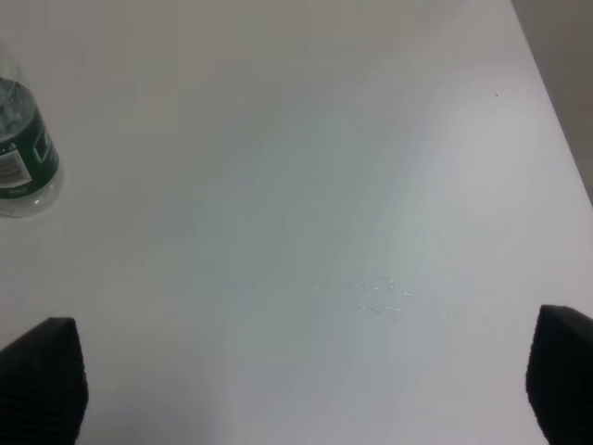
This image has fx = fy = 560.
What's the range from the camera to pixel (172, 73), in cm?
I'd say 49.7 centimetres.

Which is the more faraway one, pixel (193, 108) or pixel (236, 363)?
Pixel (193, 108) is the more distant one.

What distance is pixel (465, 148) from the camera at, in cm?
46.7 centimetres.

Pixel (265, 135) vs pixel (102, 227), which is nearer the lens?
Pixel (102, 227), it seems.

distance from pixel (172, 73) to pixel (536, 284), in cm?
Around 34.0 centimetres, point to point.

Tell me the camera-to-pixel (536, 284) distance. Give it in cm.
Depth: 39.2 centimetres.

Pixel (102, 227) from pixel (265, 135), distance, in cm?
Estimated: 14.8 centimetres.

